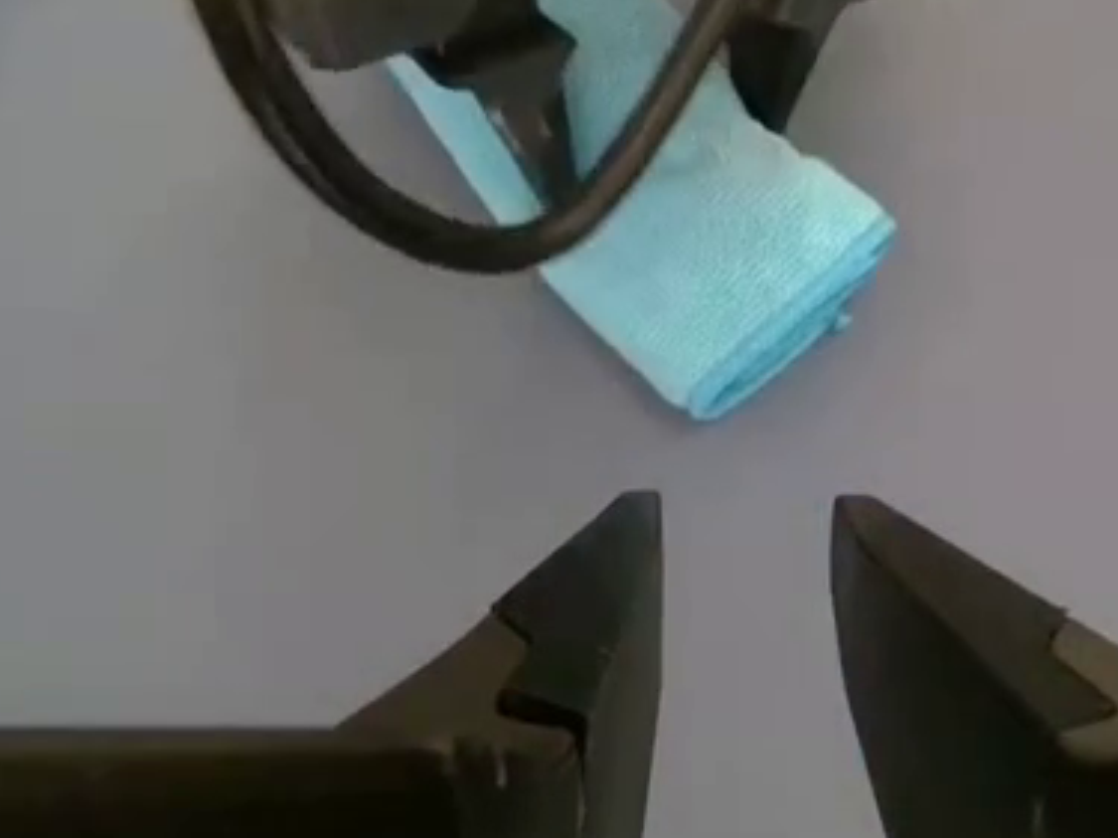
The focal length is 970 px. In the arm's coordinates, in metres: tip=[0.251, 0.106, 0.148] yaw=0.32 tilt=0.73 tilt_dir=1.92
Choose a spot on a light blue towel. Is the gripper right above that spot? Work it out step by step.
Light blue towel: at (785, 263)
Spot straight below the gripper: (706, 655)
Error right in the picture ≈ 0.020 m
Error up in the picture ≈ 0.089 m
Picture right, in the arm's axes = (cos(yaw), sin(yaw)) = (cos(0.32), sin(0.32)) = (0.949, 0.315)
Picture up, in the arm's axes = (-sin(yaw), cos(yaw)) = (-0.315, 0.949)
Move = error right × picture right + error up × picture up = 0.020 × (0.949, 0.315) + 0.089 × (-0.315, 0.949) = (-0.009, 0.091) m
Target = tip + move = (0.251, 0.106) + (-0.009, 0.091) = (0.242, 0.197) m
Distance to move = √((-0.009)² + 0.091²) = 0.091 m
Lined up (within 0.02 m)? 0.091 ≥ 0.02, so no
